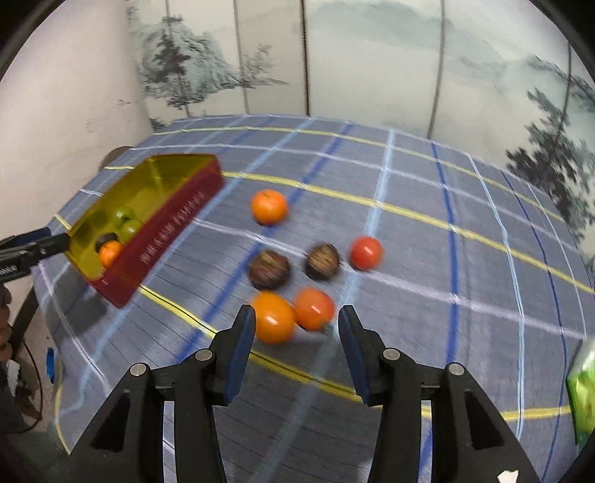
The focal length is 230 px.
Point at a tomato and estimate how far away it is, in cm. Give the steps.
Location: (314, 308)
Endpoints: (295, 298), (330, 321)
Span in pixels = sqrt((330 - 295)^2 + (321 - 298)^2) = 42 px
Actual span ≈ 3.2 cm
Depth = focal length * actual span / span in pixels = 230 * 3.2 / 42 = 17.5 cm
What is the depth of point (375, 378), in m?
0.07
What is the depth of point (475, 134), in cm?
54.6
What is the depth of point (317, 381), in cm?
14.9
